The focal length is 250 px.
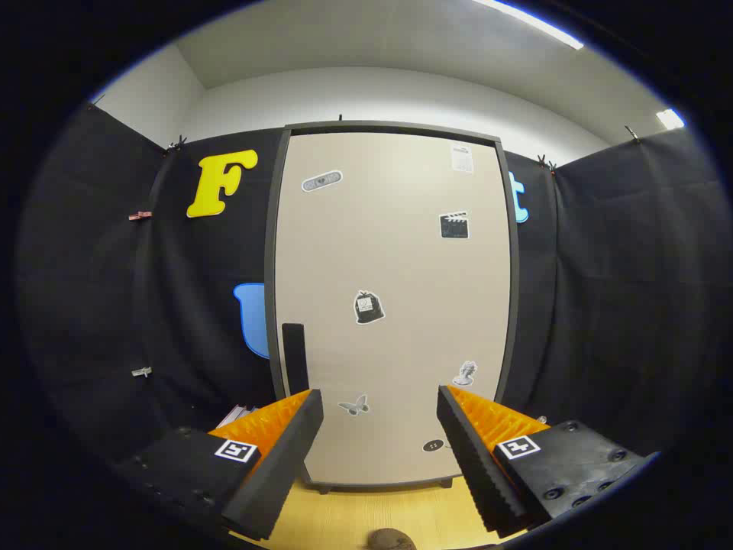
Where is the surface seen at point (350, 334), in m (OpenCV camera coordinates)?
(-0.023, 0.092, 0.332)

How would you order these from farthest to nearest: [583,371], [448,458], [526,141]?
[526,141] → [583,371] → [448,458]

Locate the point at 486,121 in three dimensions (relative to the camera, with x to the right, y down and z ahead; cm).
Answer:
(68.3, -105.7, 107.6)

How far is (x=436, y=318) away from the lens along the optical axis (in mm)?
335

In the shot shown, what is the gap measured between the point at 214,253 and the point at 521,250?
1.34m

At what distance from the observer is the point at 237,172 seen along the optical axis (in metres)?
0.88

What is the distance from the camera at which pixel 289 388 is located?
0.33 m

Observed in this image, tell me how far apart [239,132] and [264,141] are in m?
0.20

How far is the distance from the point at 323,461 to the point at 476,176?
61.7 centimetres

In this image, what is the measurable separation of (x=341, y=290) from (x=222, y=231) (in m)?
0.77

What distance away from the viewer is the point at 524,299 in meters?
1.01

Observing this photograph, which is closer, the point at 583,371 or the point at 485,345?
the point at 485,345

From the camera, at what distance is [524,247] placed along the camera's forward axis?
1.03 meters

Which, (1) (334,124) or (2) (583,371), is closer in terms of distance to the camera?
(1) (334,124)

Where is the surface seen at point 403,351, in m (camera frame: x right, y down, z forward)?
(0.051, 0.123, 0.332)

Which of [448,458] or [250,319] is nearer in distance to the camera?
[448,458]

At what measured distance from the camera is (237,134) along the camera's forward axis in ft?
2.98

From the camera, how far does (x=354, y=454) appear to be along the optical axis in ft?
1.05

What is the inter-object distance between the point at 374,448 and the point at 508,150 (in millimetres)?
1530

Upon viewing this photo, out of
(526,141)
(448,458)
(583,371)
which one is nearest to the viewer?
(448,458)

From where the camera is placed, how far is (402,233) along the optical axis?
0.34m

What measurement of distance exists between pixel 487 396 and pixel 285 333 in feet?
1.10

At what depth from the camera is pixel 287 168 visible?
34.8cm
